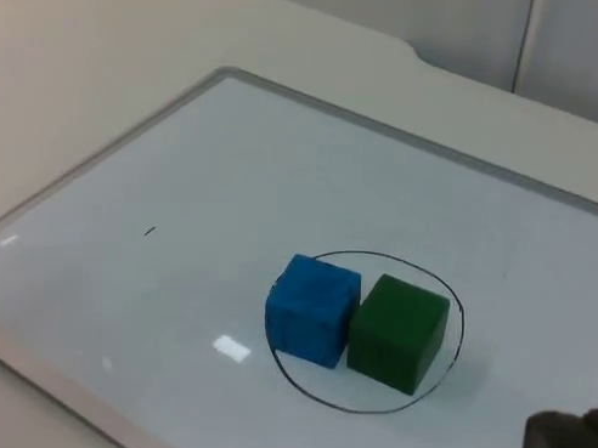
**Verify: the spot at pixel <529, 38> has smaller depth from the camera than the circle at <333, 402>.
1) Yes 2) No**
2

